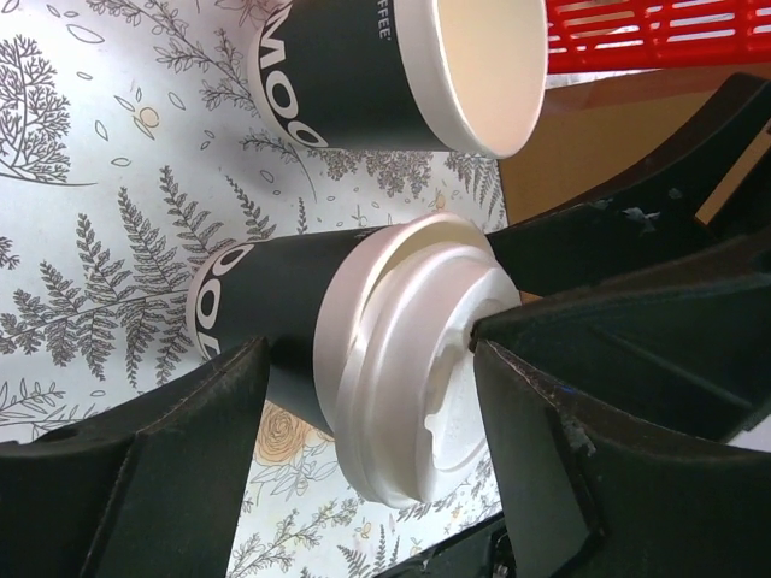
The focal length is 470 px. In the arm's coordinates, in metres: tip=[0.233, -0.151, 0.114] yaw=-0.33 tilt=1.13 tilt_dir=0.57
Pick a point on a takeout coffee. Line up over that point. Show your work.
Takeout coffee: at (362, 349)
Going straight down, the gripper lands at: (371, 350)
Error right in the image: about -0.019 m
Error up in the image: about 0.005 m
Image right, in the arm's axes = (cos(yaw), sin(yaw)) = (cos(-0.33), sin(-0.33)) = (0.946, -0.324)
Image up, in the arm's axes = (-sin(yaw), cos(yaw)) = (0.324, 0.946)
Move = error right * image right + error up * image up = -0.019 * (0.946, -0.324) + 0.005 * (0.324, 0.946) = (-0.016, 0.011) m
Goal = tip + move = (0.233, -0.151) + (-0.016, 0.011) = (0.217, -0.140) m
Length of the move = sqrt((-0.016)^2 + 0.011^2) = 0.019 m
Already lined up (within 0.02 m)? 0.019 < 0.02, so yes
